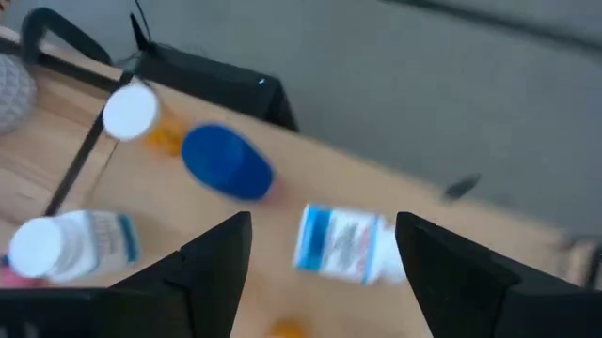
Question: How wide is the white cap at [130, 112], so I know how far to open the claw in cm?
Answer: My estimate is 4.7 cm.

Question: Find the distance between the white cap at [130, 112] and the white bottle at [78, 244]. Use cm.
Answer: About 10.4 cm apart.

